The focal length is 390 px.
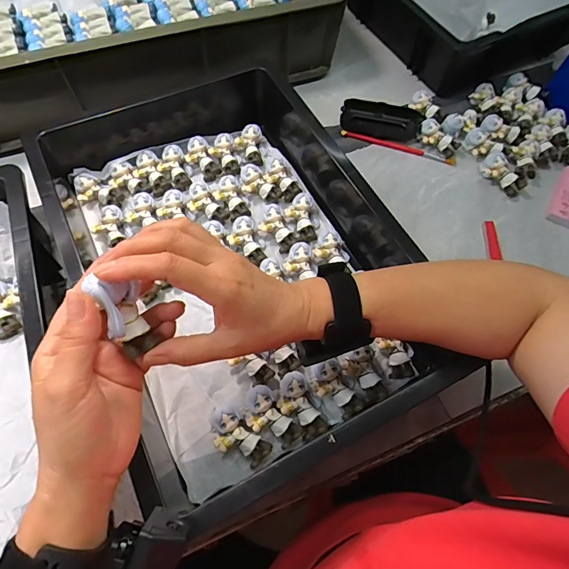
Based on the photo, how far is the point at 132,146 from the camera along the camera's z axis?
0.50 meters

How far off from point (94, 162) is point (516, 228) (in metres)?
0.52

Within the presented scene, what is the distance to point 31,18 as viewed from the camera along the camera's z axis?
0.55m

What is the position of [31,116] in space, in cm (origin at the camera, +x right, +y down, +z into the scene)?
(-31.7, -21.0, 49.1)

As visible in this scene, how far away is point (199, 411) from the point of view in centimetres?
38.1

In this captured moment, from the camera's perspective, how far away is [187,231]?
0.27 metres

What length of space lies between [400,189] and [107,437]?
0.43 meters

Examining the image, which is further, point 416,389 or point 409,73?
point 409,73

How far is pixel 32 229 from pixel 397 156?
43.5cm

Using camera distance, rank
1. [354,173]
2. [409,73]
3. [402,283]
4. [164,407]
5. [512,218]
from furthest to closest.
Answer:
[409,73] → [512,218] → [354,173] → [164,407] → [402,283]

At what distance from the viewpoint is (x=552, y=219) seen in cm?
45.2

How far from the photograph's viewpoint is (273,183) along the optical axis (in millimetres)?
496

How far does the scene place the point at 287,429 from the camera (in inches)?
14.43

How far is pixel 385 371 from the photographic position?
0.41 meters

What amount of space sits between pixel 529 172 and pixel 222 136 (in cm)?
37.7

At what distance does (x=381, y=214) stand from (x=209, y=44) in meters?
0.32

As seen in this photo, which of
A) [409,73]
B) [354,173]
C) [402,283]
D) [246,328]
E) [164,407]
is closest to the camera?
[246,328]

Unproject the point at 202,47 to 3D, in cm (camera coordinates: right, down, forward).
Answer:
(-10.3, -30.0, 49.6)

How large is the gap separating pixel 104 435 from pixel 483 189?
0.49m

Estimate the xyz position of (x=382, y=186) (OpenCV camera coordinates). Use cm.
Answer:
(12.9, -12.9, 51.4)

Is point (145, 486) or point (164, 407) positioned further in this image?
point (164, 407)

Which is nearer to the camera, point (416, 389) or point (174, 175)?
point (416, 389)

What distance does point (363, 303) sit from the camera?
300mm
